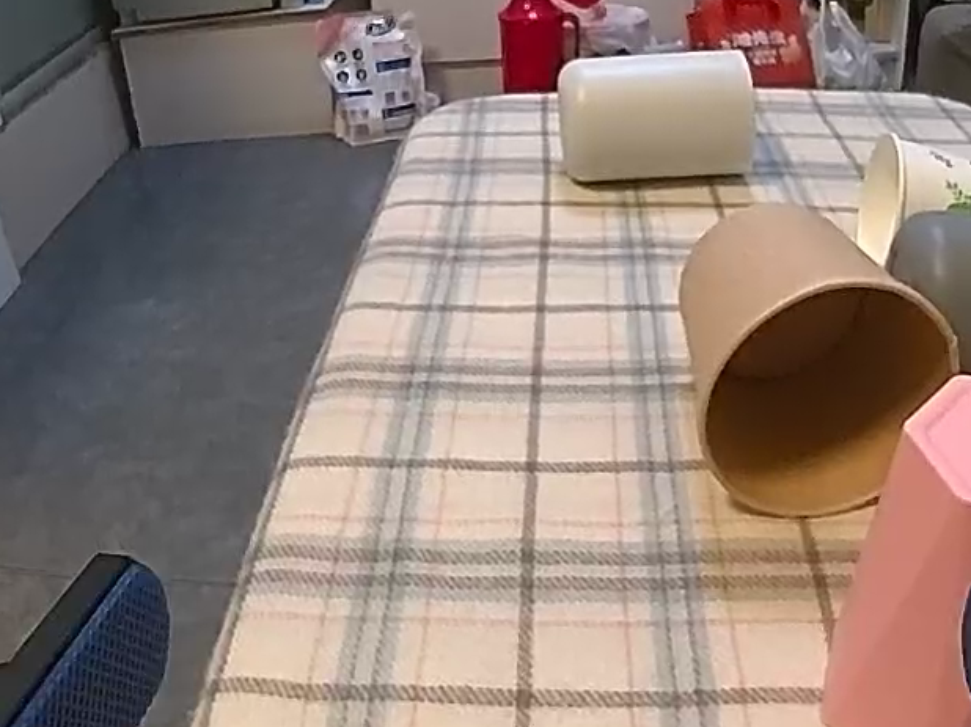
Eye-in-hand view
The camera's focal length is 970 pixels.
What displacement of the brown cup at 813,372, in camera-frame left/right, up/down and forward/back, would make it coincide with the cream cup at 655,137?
0.049 m to the left, 0.115 m up and 0.140 m forward.
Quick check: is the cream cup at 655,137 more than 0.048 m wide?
Yes.
